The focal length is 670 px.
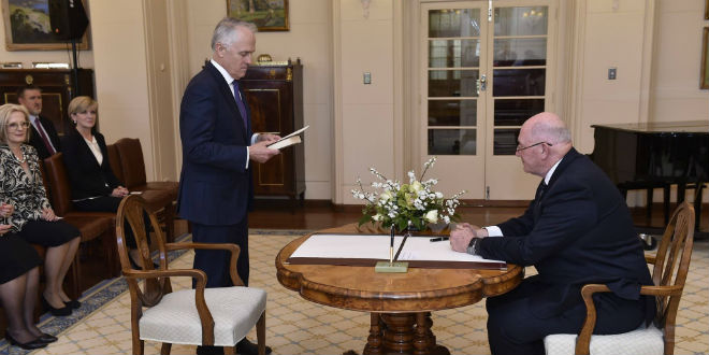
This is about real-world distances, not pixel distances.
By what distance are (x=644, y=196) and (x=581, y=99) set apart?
4.68 ft

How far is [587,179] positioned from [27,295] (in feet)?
11.3

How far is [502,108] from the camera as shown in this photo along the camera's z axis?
8.20 m

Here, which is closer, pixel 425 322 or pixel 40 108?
pixel 425 322

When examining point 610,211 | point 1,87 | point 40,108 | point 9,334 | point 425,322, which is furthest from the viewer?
point 1,87

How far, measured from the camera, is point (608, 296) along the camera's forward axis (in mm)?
2771

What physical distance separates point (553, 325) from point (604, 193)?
59cm

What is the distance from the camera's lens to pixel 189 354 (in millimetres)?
3959

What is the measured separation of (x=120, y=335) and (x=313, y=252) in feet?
6.14

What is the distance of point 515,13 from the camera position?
802 centimetres

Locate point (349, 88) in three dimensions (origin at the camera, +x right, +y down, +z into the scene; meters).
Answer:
(-0.06, -1.05, 7.96)

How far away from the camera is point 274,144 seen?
3.43m

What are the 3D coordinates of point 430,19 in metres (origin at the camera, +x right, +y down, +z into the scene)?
(0.92, -1.92, 8.19)

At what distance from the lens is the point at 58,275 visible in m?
4.75

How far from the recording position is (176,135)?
8.52 metres

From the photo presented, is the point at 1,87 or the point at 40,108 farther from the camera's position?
the point at 1,87

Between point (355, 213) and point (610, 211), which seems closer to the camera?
point (610, 211)

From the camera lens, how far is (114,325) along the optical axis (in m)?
4.47

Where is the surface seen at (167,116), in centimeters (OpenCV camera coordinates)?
(-230, -74, 823)

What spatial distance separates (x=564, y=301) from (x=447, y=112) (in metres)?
5.71

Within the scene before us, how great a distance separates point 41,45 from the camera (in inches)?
324

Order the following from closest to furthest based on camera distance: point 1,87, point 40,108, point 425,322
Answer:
point 425,322 → point 40,108 → point 1,87

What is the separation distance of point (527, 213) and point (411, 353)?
0.89 meters
